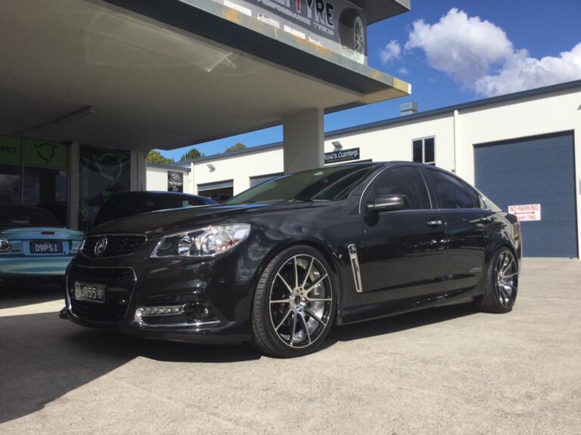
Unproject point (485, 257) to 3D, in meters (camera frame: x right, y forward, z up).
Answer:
(2.02, 5.36, -0.42)

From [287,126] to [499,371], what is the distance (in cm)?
863

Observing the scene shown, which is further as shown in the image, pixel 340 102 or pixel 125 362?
pixel 340 102

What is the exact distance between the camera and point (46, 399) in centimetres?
280

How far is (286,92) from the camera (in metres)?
9.50

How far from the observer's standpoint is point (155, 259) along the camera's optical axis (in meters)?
3.44

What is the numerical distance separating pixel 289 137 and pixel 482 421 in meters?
9.19

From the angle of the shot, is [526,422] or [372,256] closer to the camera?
[526,422]

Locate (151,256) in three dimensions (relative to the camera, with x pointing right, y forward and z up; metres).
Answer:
(-0.93, 3.46, -0.26)

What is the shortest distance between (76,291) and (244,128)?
9.02 m

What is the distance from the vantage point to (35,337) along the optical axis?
4379mm

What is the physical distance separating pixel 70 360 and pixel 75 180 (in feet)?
38.7

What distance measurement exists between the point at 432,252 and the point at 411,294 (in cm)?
46

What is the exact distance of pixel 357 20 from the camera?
9688 mm

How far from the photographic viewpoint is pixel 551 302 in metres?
6.58

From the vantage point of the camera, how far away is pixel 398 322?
200 inches

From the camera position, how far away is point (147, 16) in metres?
6.37

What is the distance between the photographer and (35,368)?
340cm

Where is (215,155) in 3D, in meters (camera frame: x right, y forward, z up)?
(-4.58, 31.48, 3.75)

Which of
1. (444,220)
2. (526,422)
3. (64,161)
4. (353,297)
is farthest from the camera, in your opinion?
(64,161)

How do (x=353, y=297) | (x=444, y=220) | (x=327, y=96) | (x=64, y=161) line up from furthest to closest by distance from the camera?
(x=64, y=161) → (x=327, y=96) → (x=444, y=220) → (x=353, y=297)

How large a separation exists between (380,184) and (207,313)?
2.04 metres
